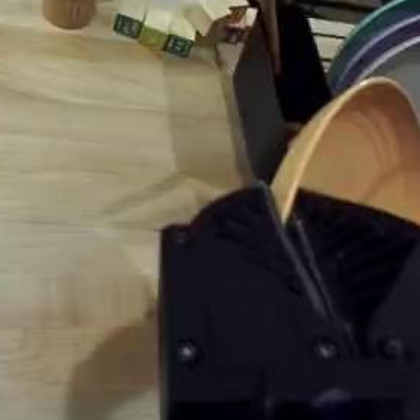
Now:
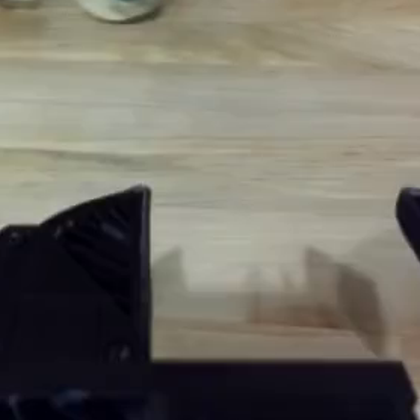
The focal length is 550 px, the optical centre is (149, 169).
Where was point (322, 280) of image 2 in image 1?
out of view
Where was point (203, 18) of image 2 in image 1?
out of view
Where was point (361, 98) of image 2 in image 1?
[6, 120]
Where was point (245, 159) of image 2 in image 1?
out of view
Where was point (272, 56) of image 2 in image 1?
out of view
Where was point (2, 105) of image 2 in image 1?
out of view
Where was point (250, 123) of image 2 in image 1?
out of view
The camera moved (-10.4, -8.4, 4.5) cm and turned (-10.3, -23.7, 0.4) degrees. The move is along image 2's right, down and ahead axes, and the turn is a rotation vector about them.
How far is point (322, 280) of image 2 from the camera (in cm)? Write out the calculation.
In image 1: out of view, so can't triangulate
Depth by eye ≈ 44.8 cm
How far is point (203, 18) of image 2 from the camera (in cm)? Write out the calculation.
In image 1: out of view, so can't triangulate
Depth by eye ≈ 53.8 cm
